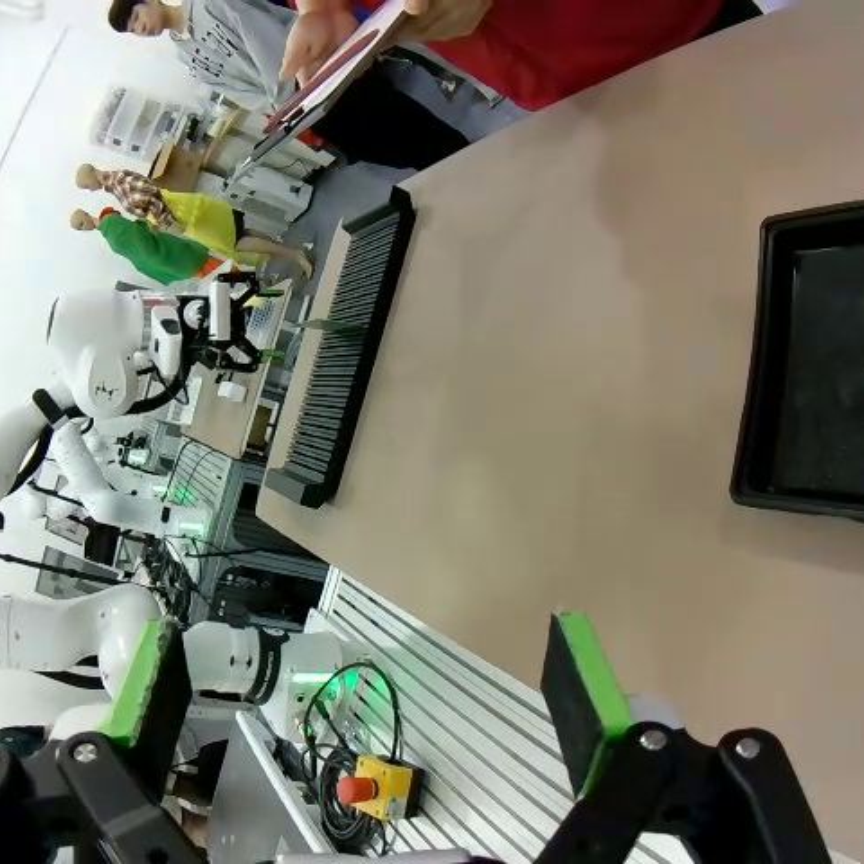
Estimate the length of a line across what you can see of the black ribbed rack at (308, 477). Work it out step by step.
True size ≈ 47.5 cm
Edge pixels: (295, 501), (391, 193)
Size in the image = √((391 − 295)² + (501 − 193)²) = 323 px
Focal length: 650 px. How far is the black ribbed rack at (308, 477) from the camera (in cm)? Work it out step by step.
Distance = focal length × true size ÷ size in the image = 650 × 47.5 ÷ 323 = 95.6 cm
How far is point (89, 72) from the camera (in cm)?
457.4
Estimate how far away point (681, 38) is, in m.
0.58
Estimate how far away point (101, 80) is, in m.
4.64
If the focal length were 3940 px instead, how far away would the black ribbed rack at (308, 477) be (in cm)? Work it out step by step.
Distance = focal length × true size ÷ size in the image = 3940 × 47.5 ÷ 323 = 579.4 cm
